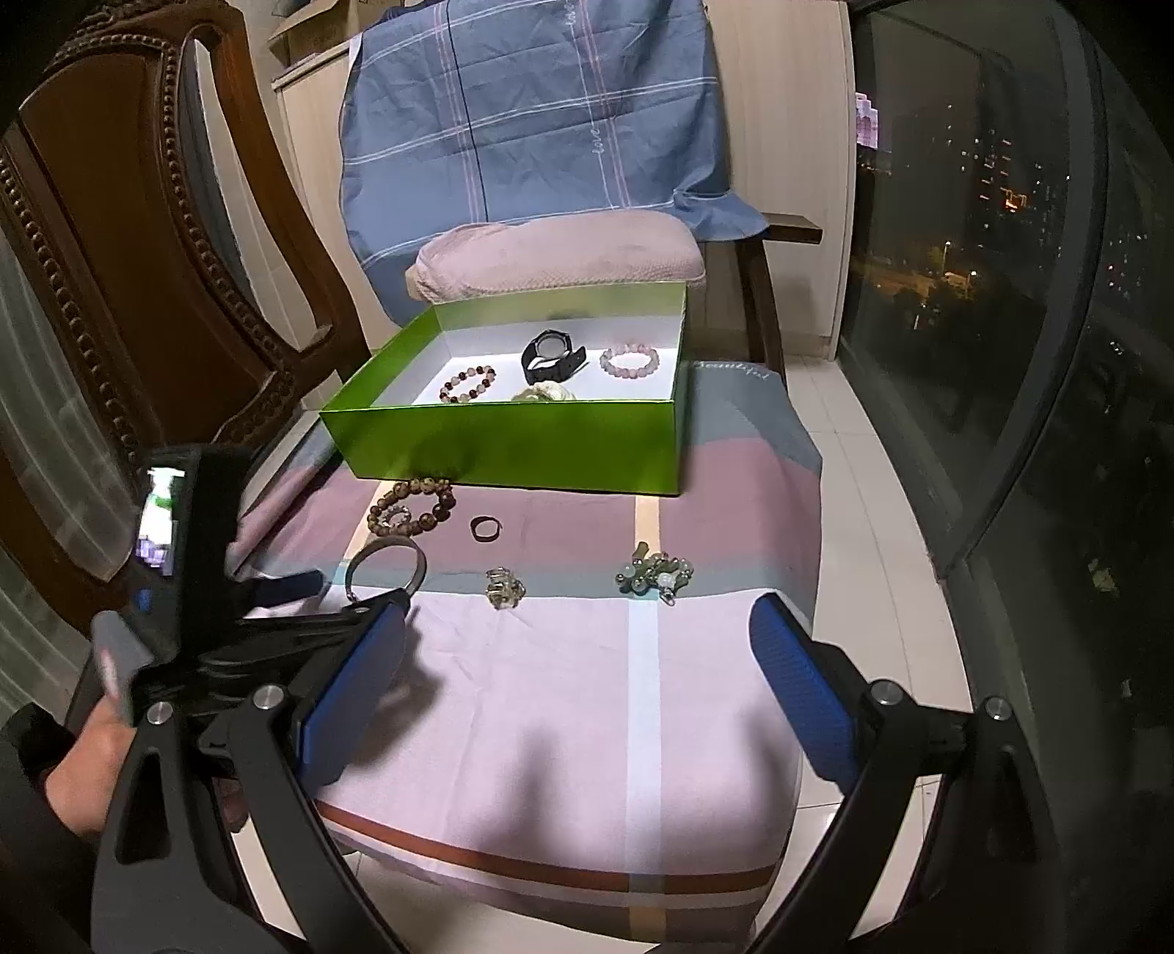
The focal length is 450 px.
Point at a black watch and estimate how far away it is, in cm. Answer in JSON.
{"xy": [548, 359], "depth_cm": 43.0}
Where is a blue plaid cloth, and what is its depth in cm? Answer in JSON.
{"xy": [478, 111], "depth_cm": 77.6}
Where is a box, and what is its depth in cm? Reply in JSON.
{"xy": [617, 439], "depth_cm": 26.3}
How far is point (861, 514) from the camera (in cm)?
76.0
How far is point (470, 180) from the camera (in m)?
0.873
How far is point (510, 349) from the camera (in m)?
0.463
